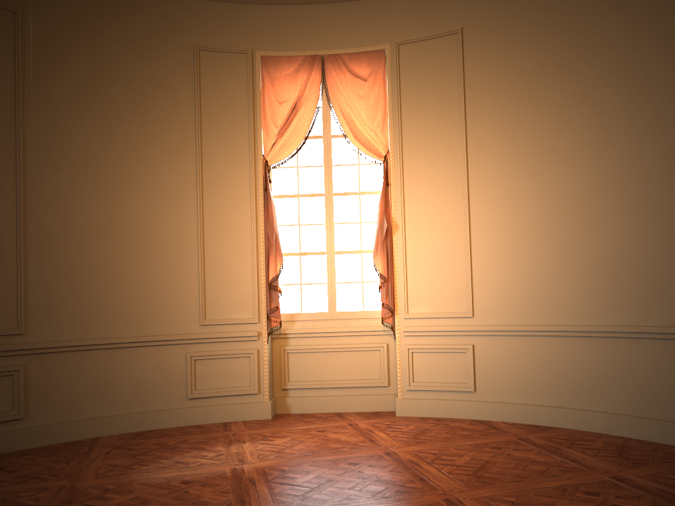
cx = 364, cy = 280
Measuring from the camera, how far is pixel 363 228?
20.3 feet

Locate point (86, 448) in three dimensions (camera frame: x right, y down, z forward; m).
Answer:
(-2.33, 1.41, 4.88)

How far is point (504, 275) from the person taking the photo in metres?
5.44

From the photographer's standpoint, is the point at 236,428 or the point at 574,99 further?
the point at 236,428

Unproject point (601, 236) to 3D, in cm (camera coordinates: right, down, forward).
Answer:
(197, -36, 486)

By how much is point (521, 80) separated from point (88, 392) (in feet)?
15.9

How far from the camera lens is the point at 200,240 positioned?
5803mm

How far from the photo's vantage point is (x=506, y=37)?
5452 millimetres

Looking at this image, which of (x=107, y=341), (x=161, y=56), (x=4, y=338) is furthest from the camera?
(x=161, y=56)

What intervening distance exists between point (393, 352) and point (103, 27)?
423 cm

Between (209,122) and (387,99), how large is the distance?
71.5 inches

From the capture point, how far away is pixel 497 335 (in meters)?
5.47

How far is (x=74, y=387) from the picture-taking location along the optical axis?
522 cm

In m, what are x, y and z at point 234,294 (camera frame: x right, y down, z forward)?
(-1.31, 0.14, 5.89)

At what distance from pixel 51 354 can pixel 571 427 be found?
14.9 ft

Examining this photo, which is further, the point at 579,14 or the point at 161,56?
the point at 161,56

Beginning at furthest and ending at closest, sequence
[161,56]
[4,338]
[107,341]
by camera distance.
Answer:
[161,56], [107,341], [4,338]

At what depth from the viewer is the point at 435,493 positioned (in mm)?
3463

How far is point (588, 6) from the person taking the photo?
4.95 meters

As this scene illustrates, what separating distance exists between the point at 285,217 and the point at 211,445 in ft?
8.22

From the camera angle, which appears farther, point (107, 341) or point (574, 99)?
point (107, 341)

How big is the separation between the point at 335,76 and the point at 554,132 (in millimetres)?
2326

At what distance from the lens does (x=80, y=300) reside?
5.29 m
